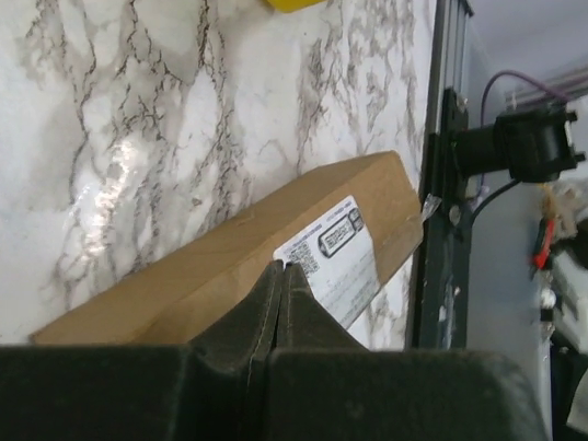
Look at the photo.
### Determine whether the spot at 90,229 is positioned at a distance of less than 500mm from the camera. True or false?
True

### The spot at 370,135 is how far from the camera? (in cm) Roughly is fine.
43cm

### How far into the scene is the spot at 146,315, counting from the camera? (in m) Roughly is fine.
0.16m

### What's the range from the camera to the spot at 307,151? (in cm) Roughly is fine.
35cm

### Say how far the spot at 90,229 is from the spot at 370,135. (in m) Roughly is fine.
0.30m

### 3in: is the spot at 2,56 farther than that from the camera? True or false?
True

